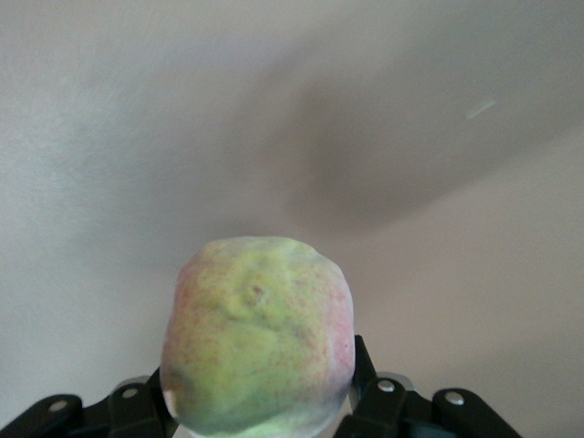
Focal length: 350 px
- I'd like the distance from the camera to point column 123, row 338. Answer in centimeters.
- 28.6 cm
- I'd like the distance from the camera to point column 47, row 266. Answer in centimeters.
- 24.3 cm
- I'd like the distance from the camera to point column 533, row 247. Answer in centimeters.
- 23.8 cm
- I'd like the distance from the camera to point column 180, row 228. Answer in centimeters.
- 22.6 cm
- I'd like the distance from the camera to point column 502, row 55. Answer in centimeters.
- 17.1 cm
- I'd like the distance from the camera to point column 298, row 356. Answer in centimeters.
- 11.5 cm
